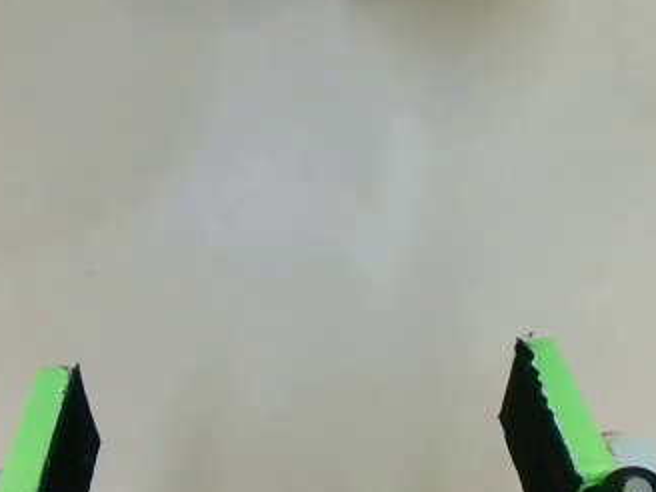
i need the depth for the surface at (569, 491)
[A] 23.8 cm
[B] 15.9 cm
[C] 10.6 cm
[C] 10.6 cm
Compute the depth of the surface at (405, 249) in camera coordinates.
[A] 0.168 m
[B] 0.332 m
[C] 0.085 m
[B] 0.332 m
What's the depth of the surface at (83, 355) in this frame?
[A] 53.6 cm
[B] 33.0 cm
[B] 33.0 cm
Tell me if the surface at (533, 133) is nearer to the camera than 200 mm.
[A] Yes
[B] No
[B] No
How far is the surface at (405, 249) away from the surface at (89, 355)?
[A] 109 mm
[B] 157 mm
[B] 157 mm
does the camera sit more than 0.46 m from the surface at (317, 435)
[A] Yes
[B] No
[B] No
